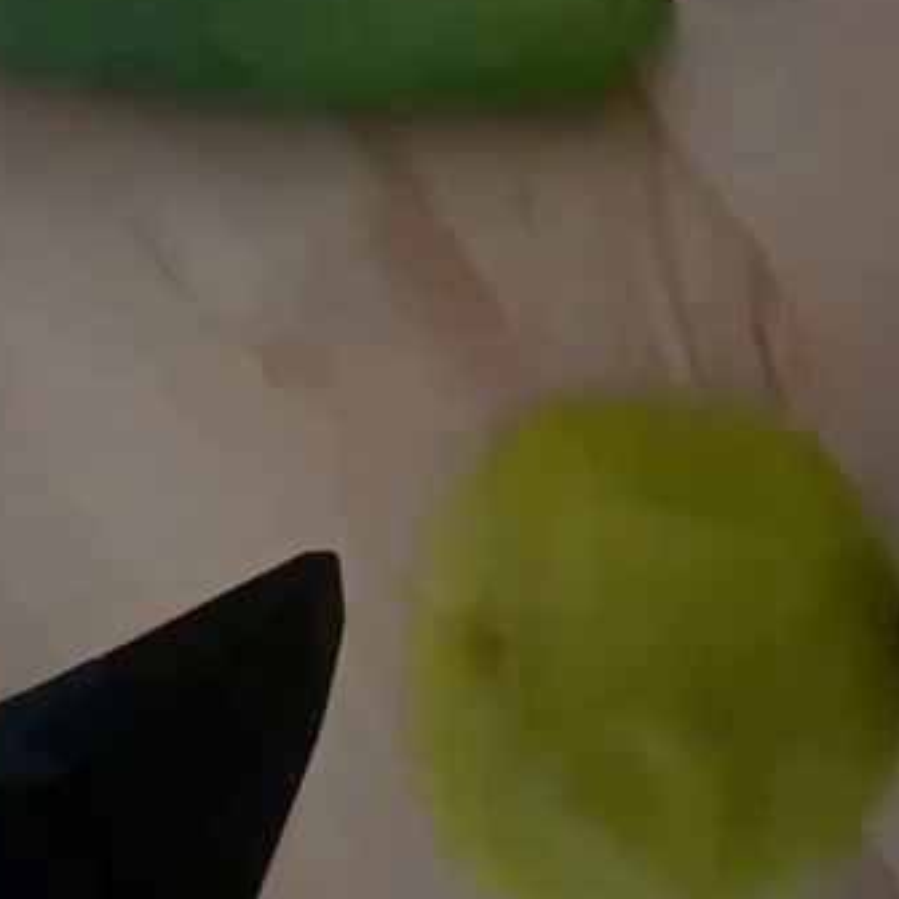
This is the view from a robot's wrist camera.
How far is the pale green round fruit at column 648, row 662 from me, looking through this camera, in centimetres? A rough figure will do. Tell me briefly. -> Looks like 11 centimetres.
